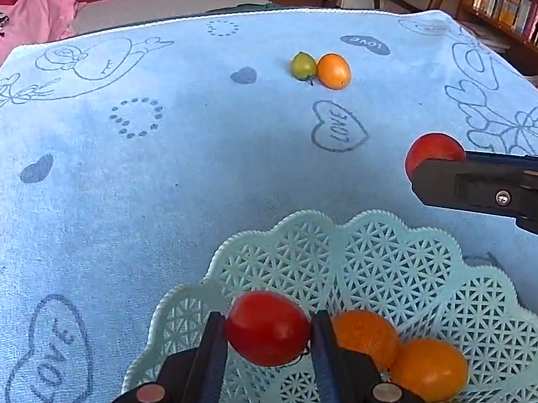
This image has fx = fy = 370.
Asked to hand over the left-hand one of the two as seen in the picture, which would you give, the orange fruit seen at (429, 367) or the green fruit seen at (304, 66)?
the green fruit
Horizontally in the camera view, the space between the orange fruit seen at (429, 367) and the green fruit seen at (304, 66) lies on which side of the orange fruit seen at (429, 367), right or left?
left
